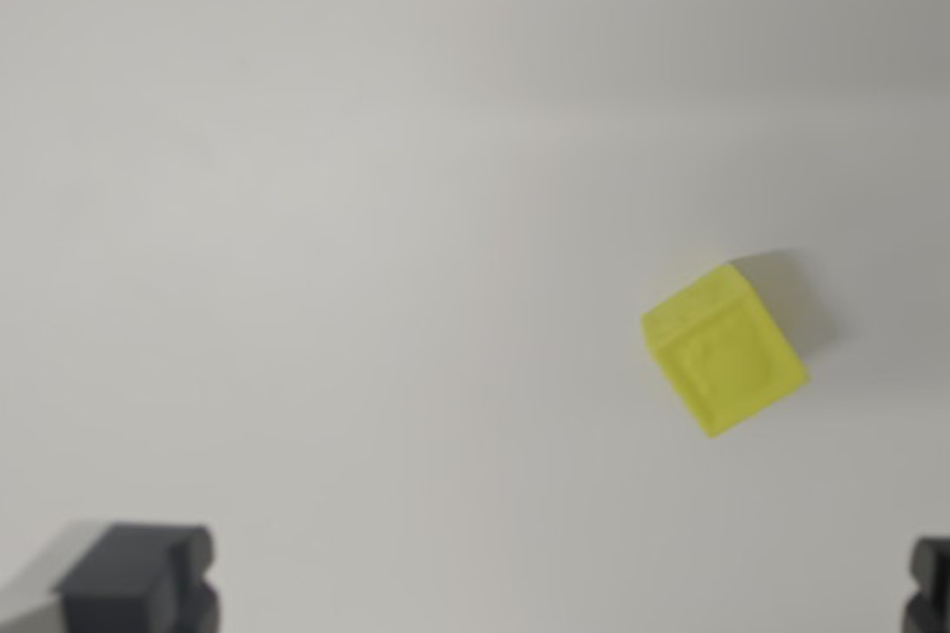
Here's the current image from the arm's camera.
(1) Measure the width of the yellow cube at (724,357) from the image.
Solution: about 0.054 metres
(2) How far does the yellow cube at (724,357) lie from the point of view of this shot?
Solution: about 0.403 metres
